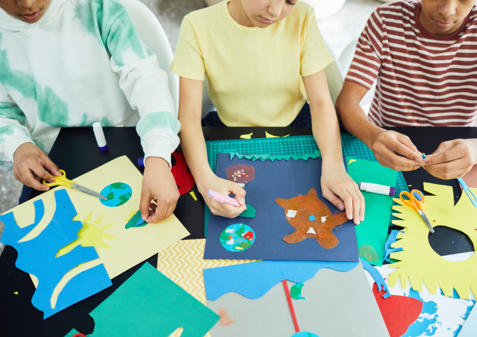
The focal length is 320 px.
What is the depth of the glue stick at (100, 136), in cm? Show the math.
Edge pixels: (95, 122), (104, 150)
Physical span ≈ 8.1 cm
Apparent span = √((104 - 95)² + (150 - 122)²) = 29 px
Distance from the camera = focal length × physical span / apparent span = 320 × 8.1 / 29 = 89.4 cm
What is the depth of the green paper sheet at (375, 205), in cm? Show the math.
Edge pixels: (375, 162), (360, 257)
Physical span ≈ 22.4 cm
Apparent span = √((375 - 360)² + (257 - 162)²) = 96 px
Distance from the camera = focal length × physical span / apparent span = 320 × 22.4 / 96 = 74.7 cm
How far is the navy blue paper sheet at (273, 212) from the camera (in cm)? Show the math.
Edge pixels: (207, 226), (354, 227)
Physical span ≈ 33.4 cm
Apparent span = √((354 - 207)² + (227 - 226)²) = 147 px
Distance from the camera = focal length × physical span / apparent span = 320 × 33.4 / 147 = 72.7 cm
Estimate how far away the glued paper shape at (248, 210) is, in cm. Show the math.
Edge pixels: (238, 215), (255, 215)
Physical span ≈ 3.8 cm
Apparent span = 255 - 238 = 17 px
Distance from the camera = focal length × physical span / apparent span = 320 × 3.8 / 17 = 71.5 cm
